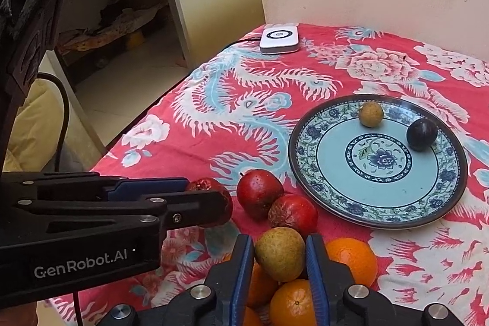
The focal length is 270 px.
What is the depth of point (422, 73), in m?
0.304
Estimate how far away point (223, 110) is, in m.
0.287
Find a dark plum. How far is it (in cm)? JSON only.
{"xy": [422, 134], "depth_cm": 19.4}
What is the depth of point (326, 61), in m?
0.337
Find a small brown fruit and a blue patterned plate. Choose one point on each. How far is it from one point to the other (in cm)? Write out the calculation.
Small brown fruit: at (370, 114), depth ≈ 22.0 cm
Blue patterned plate: at (302, 164), depth ≈ 20.4 cm
Offset across the image ≈ 7.6 cm
Depth offset = 22.0 − 20.4 = 1.6 cm
Distance = √(offset across the image² + depth offset²) = √(7.6² + 1.6²) = 7.8 cm
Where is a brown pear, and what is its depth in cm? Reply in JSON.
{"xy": [281, 257], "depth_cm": 11.7}
